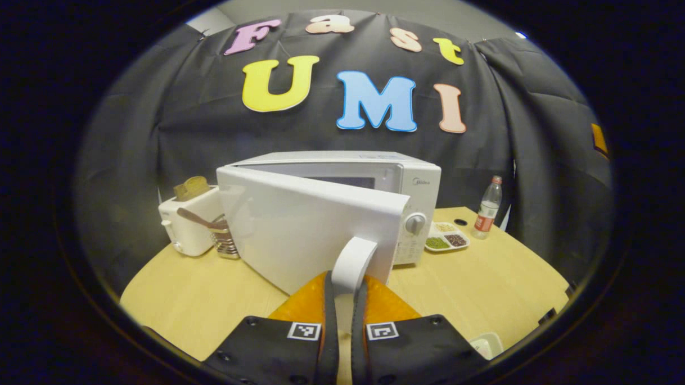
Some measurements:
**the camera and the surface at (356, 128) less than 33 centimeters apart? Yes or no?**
no

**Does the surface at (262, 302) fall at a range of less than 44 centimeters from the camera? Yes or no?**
yes

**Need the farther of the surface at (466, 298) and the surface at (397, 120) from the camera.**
the surface at (397, 120)

